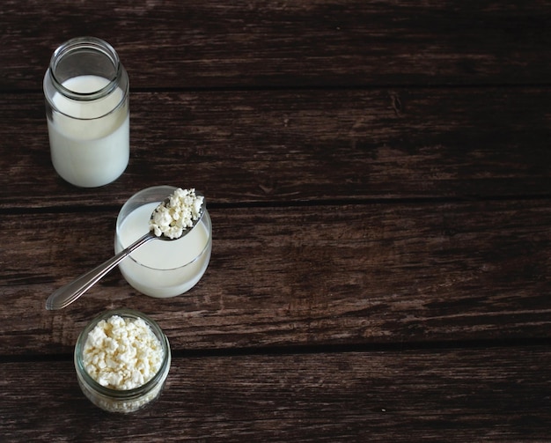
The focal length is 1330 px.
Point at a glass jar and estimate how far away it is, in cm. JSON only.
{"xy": [87, 113], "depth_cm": 112.8}
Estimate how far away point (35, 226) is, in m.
1.175
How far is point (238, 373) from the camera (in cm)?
113.4
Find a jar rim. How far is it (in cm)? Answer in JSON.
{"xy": [122, 392], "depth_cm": 105.8}
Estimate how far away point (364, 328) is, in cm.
116.3
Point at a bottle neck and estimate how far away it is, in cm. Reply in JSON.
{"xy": [88, 66], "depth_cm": 116.1}
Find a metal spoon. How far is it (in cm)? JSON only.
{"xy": [106, 267], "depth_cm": 110.8}
